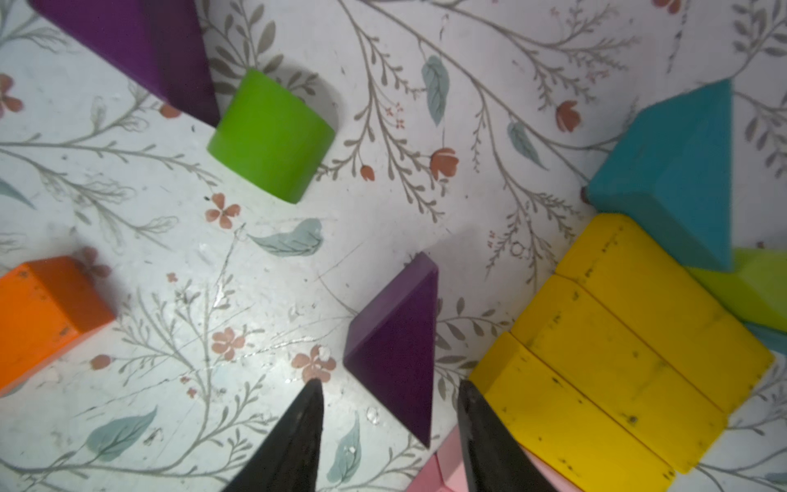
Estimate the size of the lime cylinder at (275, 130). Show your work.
Actual size ≈ 2.9 cm
Edges: (248, 180), (295, 96)
Apparent size = √((295 − 248)² + (180 − 96)²) = 96 px
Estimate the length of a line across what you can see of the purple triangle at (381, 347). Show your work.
Actual size ≈ 3.2 cm
Edges: (345, 346), (434, 350)
Apparent size = √((434 − 345)² + (350 − 346)²) = 89 px
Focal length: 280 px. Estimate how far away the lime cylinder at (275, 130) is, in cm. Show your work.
Depth = focal length × actual size / apparent size = 280 × 2.9 / 96 = 8.5 cm
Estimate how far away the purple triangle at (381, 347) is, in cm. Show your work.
Depth = focal length × actual size / apparent size = 280 × 3.2 / 89 = 10.1 cm
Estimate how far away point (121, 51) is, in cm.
7.3
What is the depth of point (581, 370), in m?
0.107
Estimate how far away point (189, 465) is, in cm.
11.7
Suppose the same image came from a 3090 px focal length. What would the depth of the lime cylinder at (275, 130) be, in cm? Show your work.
Depth = focal length × actual size / apparent size = 3090 × 2.9 / 96 = 93.3 cm
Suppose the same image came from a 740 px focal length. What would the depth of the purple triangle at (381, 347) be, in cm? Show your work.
Depth = focal length × actual size / apparent size = 740 × 3.2 / 89 = 26.6 cm
